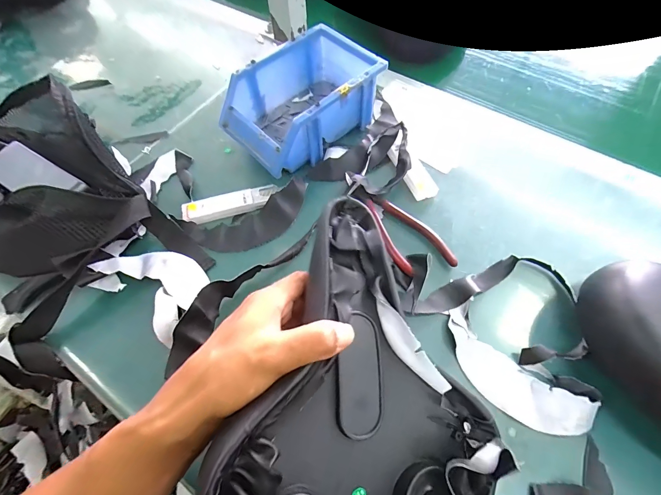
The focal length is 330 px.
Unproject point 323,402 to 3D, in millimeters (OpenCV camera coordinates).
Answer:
(-4, 96, 206)

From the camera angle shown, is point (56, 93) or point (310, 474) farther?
point (56, 93)

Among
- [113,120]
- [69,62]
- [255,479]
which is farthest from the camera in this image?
[69,62]

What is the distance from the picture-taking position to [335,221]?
0.240 m

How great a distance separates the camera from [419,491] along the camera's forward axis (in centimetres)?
20.9

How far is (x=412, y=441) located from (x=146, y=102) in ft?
1.765

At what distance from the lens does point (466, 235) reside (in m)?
0.361

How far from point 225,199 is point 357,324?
0.234 m

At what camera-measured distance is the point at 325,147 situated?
413 mm

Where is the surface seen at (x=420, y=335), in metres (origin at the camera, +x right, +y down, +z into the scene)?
(0.084, 0.082, 0.310)

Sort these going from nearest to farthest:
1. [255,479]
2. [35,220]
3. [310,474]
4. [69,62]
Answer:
[255,479]
[310,474]
[35,220]
[69,62]

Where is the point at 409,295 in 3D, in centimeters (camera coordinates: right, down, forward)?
(7.8, 4.7, 32.6)

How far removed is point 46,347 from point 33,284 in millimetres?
68

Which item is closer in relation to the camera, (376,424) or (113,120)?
(376,424)

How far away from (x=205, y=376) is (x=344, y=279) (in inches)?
4.15

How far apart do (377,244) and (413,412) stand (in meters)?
0.116

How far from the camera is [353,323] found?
223mm

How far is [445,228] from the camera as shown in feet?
1.204

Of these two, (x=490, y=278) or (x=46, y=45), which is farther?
(x=46, y=45)

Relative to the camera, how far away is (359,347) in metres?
0.218

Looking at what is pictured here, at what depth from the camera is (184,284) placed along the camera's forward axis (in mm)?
331

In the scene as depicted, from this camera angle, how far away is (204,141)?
440 mm

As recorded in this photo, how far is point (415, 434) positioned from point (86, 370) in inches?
11.74
